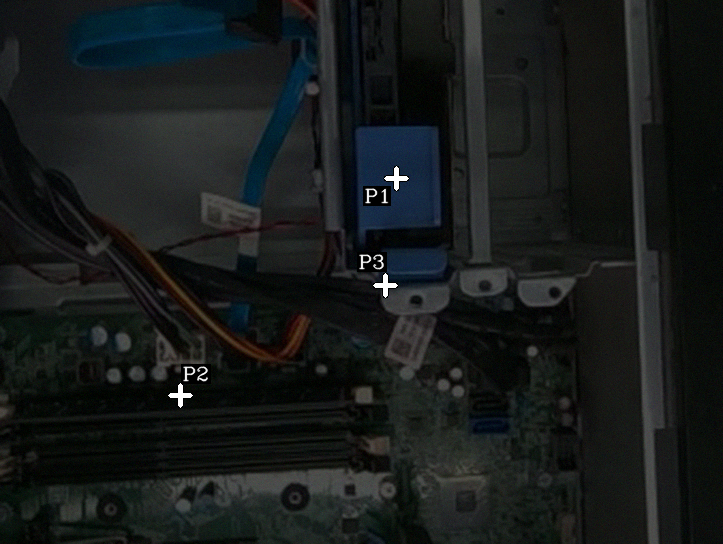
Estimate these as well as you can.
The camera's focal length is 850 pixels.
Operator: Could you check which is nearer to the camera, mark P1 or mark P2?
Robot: mark P1
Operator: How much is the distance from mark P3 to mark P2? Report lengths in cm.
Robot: 16.1
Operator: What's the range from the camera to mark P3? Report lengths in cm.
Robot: 21.9
